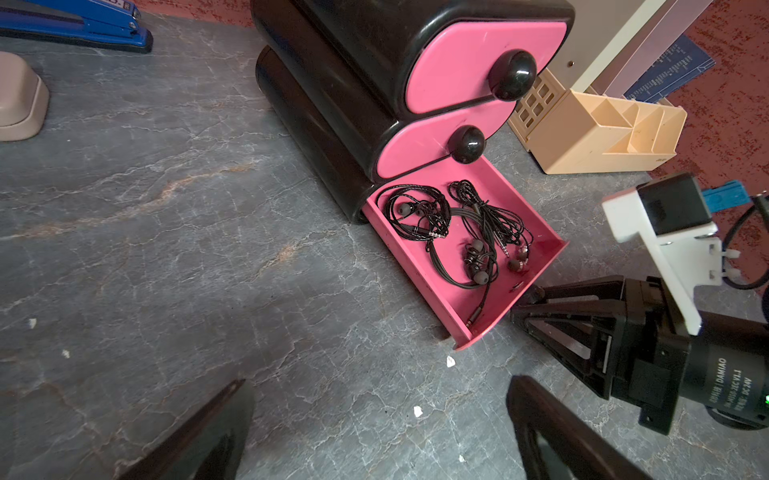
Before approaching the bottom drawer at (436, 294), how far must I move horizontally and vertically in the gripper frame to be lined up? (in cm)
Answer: Right 4.4 cm / down 4.8 cm
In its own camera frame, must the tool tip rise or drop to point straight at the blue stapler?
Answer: Up
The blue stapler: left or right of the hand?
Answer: Left
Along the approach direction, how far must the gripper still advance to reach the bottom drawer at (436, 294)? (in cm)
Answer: About 11.2 cm
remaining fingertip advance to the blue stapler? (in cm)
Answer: About 28.1 cm
